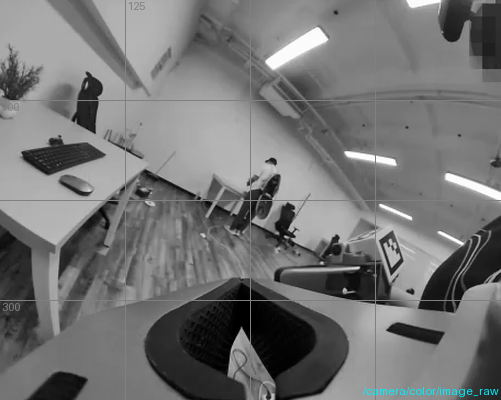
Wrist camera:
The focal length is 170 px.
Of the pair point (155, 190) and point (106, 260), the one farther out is point (155, 190).
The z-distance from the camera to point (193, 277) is 1.4 m.
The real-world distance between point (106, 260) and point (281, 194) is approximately 4.3 m.
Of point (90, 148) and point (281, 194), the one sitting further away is point (281, 194).
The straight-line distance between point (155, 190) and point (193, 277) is 2.0 m.
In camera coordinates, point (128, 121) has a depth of 2.5 m.
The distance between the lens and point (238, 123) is 3.6 m.
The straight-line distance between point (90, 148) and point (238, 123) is 3.5 m.
